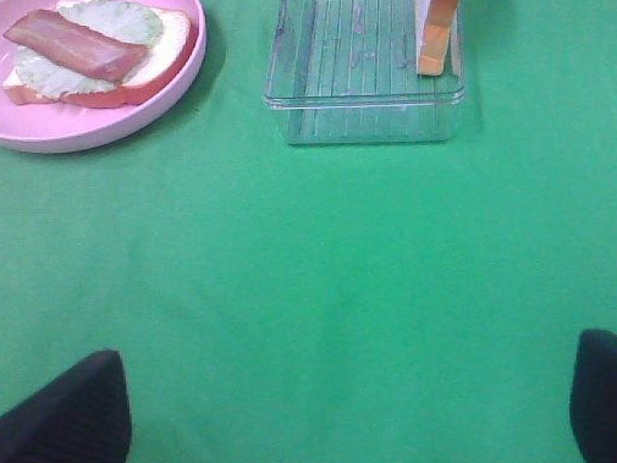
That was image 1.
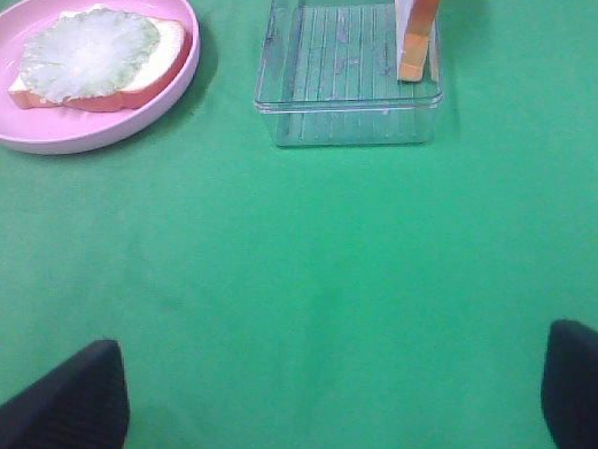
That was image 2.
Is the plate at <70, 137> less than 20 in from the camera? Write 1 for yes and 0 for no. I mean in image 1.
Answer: 1
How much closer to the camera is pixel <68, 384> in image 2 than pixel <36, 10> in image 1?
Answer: 16.0 in.
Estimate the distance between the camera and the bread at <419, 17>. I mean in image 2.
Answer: 15.9 in.
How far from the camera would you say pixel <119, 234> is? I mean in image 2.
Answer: 16.0 in.
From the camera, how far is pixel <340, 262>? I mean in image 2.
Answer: 14.6 in.
